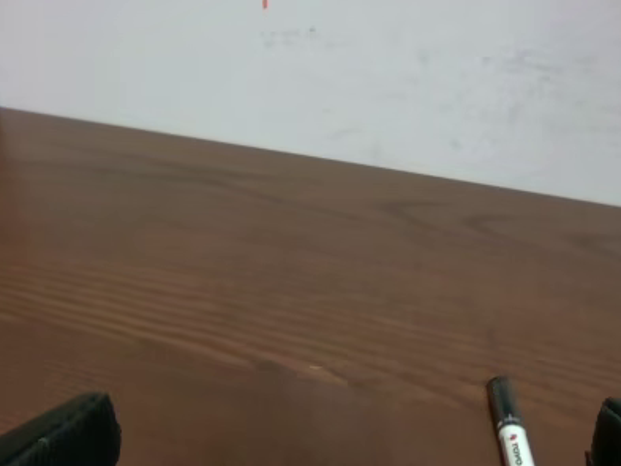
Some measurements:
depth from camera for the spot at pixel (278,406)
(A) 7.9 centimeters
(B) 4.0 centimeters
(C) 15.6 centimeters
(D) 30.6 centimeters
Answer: (D) 30.6 centimeters
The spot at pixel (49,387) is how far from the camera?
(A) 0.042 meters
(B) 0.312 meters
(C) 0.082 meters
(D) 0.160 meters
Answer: (B) 0.312 meters
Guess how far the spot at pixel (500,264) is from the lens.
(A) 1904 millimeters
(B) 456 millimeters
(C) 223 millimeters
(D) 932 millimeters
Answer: (B) 456 millimeters
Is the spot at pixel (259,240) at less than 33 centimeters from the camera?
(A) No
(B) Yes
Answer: (A) No
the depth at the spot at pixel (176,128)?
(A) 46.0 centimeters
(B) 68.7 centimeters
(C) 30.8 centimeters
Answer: (B) 68.7 centimeters
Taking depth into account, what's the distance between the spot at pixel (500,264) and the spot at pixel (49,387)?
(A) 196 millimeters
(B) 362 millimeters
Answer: (B) 362 millimeters
